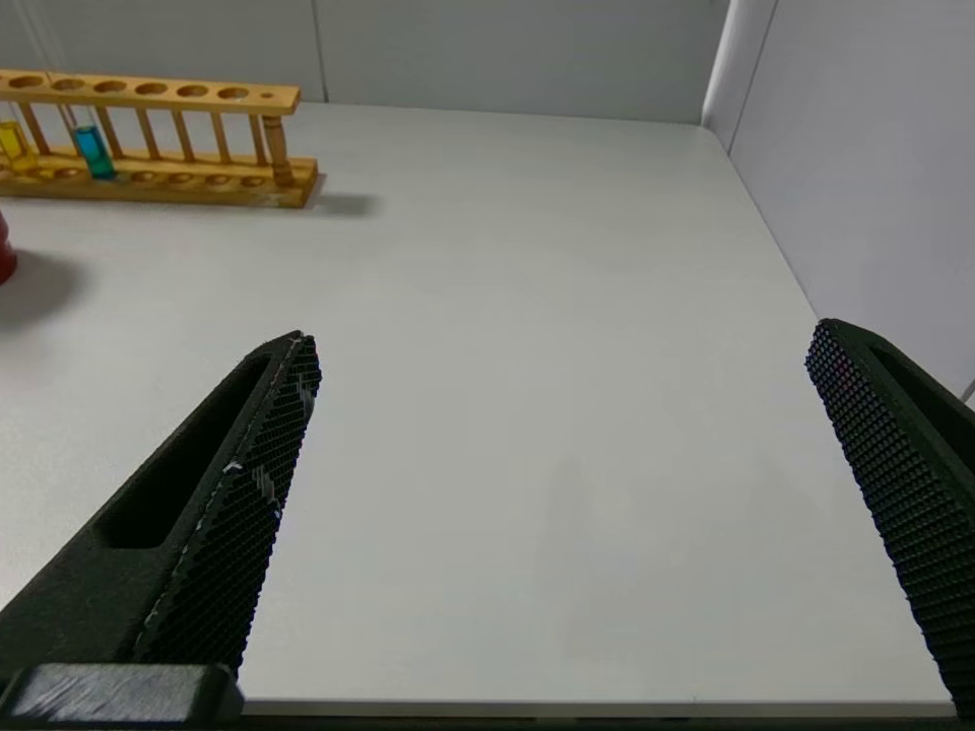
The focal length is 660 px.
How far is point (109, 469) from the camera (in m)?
0.342
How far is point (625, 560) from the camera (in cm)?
32.1
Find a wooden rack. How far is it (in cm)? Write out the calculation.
Pixel: (176, 176)
Edge pixels: (83, 198), (90, 75)
Apparent span = √((90 - 83)² + (198 - 75)²) = 123 px
True span ≈ 9.4 cm
Distance from the camera = focal length × true span / apparent span = 660 × 9.4 / 123 = 50.4 cm
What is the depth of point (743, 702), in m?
0.274
